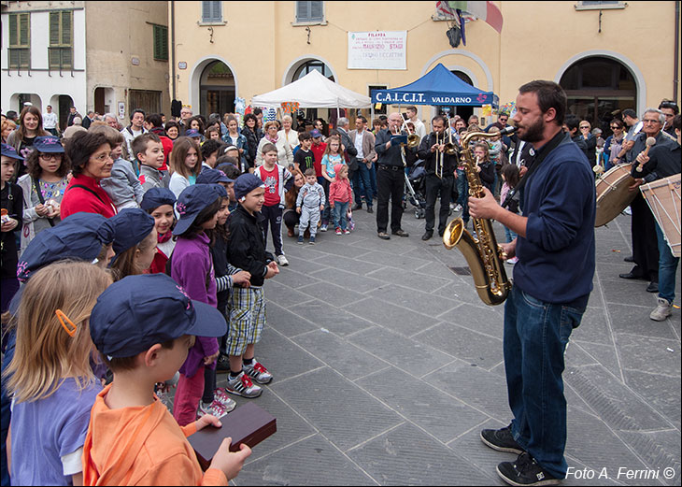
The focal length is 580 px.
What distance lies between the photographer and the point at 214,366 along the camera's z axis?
3.67 meters

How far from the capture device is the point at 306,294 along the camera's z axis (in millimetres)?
6242

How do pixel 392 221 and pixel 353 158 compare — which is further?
pixel 353 158

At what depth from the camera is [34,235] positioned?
14.9ft

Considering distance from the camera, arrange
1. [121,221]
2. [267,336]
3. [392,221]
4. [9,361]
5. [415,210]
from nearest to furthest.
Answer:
[9,361], [121,221], [267,336], [392,221], [415,210]

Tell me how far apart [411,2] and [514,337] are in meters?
16.0

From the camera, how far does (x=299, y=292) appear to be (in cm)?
634

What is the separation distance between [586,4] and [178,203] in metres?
15.3

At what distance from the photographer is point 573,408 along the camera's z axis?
384 cm

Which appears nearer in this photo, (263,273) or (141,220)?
(141,220)

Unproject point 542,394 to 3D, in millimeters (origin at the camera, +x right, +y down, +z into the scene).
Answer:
(1005, 756, 2920)

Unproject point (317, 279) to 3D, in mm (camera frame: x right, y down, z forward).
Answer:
(-277, 424, 6805)

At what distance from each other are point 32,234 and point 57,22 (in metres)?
21.4

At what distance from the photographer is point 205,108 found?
21.7m

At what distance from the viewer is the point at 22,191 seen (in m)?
4.26

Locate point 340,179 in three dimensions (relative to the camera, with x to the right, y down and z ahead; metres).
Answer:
(-0.01, -1.01, 9.27)

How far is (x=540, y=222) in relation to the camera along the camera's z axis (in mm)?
2771

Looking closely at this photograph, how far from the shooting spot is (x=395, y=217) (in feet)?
30.2

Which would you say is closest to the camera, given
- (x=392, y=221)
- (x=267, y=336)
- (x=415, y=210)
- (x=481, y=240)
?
(x=481, y=240)

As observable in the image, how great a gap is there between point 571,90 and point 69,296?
56.7ft

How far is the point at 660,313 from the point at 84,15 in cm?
2249

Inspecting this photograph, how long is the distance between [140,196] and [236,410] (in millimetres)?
3589

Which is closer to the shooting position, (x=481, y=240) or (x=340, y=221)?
(x=481, y=240)
